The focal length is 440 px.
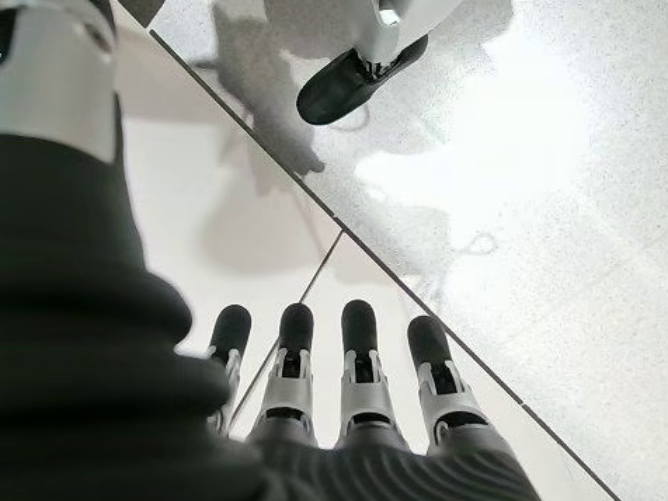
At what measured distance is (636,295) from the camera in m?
0.649

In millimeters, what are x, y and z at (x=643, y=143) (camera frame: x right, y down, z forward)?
(389, -137, 588)

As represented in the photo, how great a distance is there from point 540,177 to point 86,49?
631 mm

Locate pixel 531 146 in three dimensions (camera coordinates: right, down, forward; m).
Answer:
(0.260, -0.139, 0.602)

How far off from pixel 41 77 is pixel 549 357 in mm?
750

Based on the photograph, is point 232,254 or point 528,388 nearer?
point 232,254

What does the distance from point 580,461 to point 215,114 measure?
74.0 cm

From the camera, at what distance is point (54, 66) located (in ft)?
0.212

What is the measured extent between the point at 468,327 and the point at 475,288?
0.212 feet

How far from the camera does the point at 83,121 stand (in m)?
0.065

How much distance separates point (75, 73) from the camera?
6.8 cm

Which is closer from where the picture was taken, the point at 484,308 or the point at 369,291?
the point at 369,291

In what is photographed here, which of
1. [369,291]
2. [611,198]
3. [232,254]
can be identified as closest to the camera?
[232,254]

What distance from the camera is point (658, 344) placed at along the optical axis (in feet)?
2.192

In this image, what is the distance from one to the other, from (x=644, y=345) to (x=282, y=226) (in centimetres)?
55.8

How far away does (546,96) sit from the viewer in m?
0.581

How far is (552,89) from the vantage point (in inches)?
22.76

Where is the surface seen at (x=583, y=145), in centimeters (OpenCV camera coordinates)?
(32.1, -13.8, 59.5)

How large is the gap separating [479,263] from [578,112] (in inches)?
9.11

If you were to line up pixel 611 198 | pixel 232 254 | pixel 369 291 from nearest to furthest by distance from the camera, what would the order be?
pixel 232 254
pixel 369 291
pixel 611 198

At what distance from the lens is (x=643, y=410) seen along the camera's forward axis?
27.60 inches

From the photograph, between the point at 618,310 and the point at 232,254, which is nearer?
the point at 232,254

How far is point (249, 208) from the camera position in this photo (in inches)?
16.80
